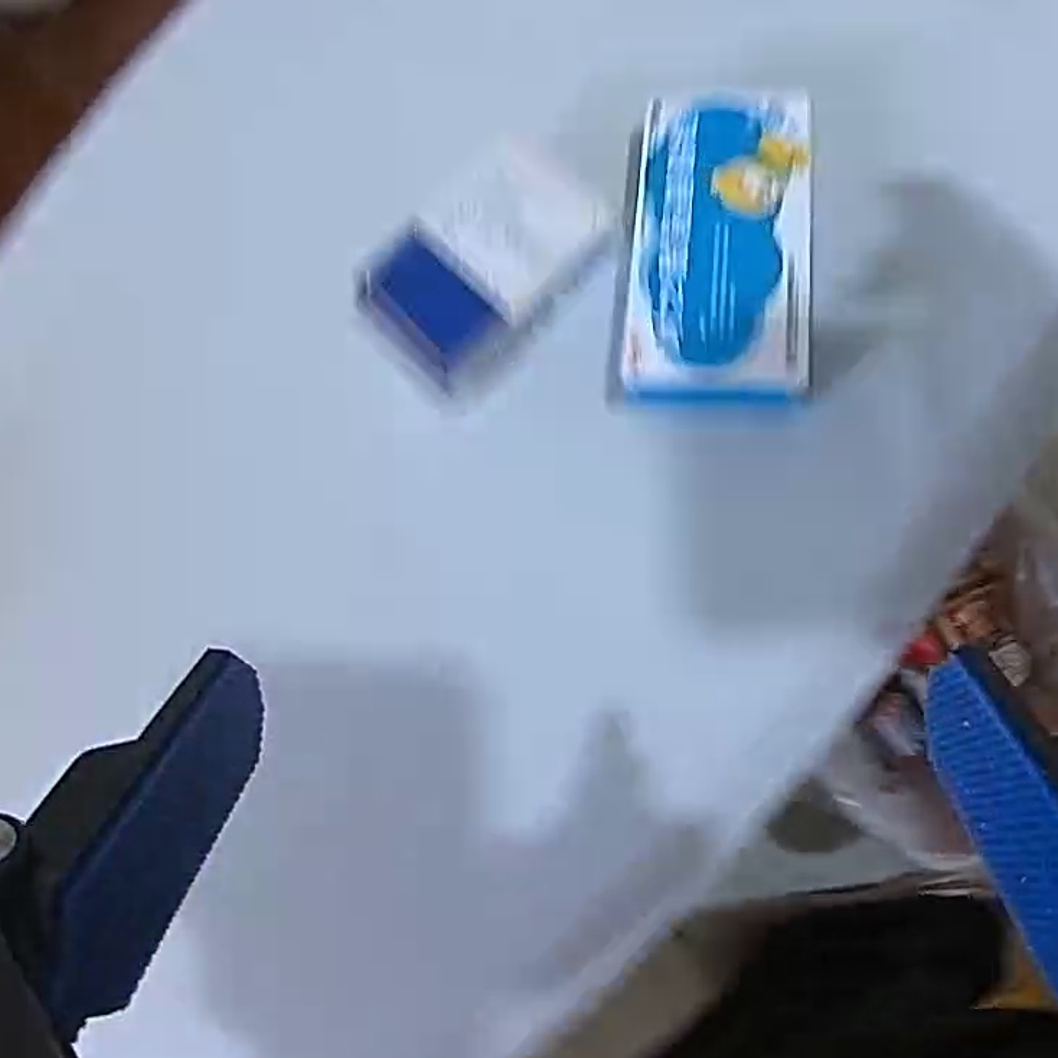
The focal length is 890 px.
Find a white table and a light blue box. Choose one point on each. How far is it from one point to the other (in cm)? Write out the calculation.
White table: at (459, 538), depth ~ 29.1 cm
Light blue box: at (721, 250), depth ~ 27.5 cm
Gap in the image plane ~ 12.6 cm
Depth gap = 29.1 - 27.5 = 1.6 cm
Total distance = sqrt(gap in the image plane**2 + depth gap**2) = sqrt(12.6**2 + 1.6**2) = 12.7 cm
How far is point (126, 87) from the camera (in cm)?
42.0
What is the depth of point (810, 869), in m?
0.675
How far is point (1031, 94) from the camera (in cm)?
28.7
